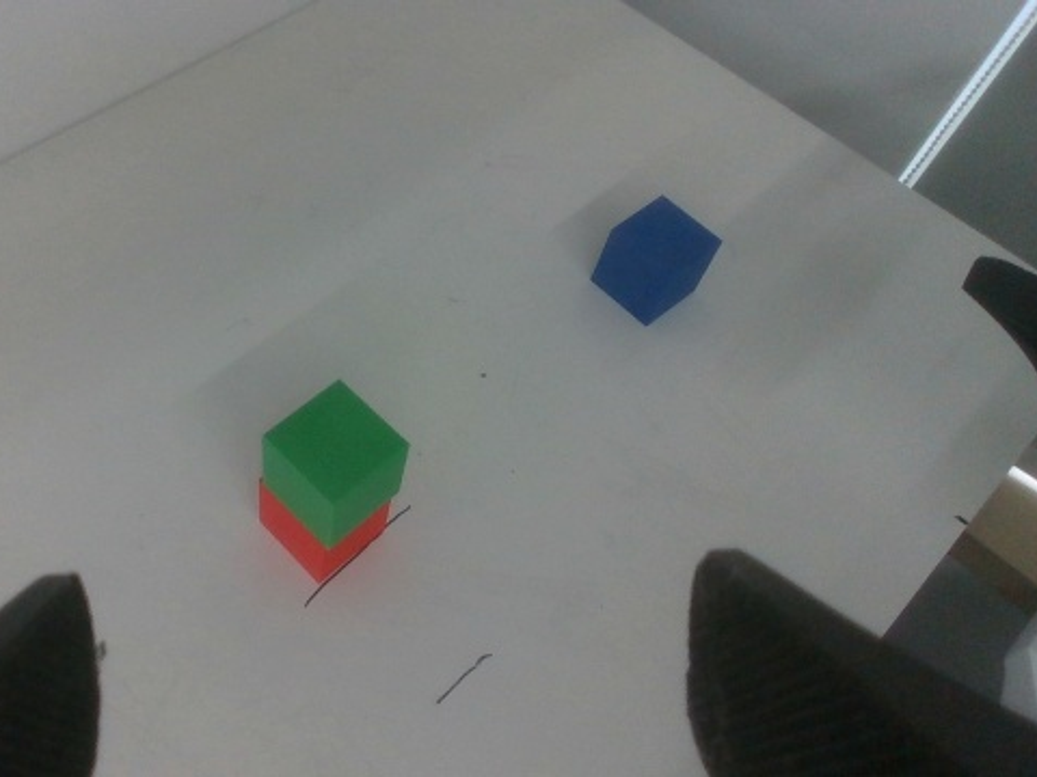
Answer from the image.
(1) Which side of the small matte blue cube @ <660, 247>, left or right from the camera's view, can a gripper come in from sideways with no risk of bumping the matte green cube @ <333, 450>?
Solution: right
(2) If you sort the matte green cube @ <333, 450> and the small matte blue cube @ <660, 247> by negative x ascending, which is at index 0, the small matte blue cube @ <660, 247> or the matte green cube @ <333, 450>?
Solution: the small matte blue cube
